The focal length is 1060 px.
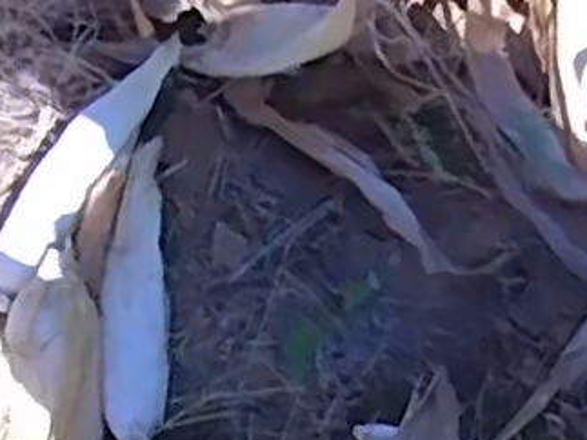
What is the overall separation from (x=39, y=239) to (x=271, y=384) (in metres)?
0.23

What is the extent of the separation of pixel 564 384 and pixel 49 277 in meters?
0.41

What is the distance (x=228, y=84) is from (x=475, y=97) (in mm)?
254

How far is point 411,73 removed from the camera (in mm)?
1035

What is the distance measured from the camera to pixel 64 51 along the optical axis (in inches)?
38.06

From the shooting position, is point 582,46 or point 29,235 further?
point 582,46

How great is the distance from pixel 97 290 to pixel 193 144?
177 mm

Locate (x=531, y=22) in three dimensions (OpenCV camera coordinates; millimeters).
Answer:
(234, -194, 1043)

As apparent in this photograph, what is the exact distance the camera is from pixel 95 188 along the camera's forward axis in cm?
87.9

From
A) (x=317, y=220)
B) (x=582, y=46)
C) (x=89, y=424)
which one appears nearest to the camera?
(x=89, y=424)

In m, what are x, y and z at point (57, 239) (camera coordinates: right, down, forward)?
(-0.194, 0.016, 0.883)

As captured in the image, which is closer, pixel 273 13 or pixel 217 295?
pixel 217 295

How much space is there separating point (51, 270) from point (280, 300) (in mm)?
183

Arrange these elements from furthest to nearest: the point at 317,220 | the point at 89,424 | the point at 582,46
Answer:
the point at 582,46 → the point at 317,220 → the point at 89,424

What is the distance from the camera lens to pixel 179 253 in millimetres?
905

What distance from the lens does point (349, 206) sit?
90.9 cm

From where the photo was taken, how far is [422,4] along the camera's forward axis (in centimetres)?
108.8

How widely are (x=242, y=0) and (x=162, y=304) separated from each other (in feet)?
1.22

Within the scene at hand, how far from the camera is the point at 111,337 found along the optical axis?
0.84 meters

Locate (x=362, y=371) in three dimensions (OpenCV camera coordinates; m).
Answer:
(0.056, 0.122, 0.850)

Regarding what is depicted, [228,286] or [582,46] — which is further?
[582,46]

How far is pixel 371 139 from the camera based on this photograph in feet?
3.37

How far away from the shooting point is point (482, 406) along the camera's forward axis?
2.729 feet
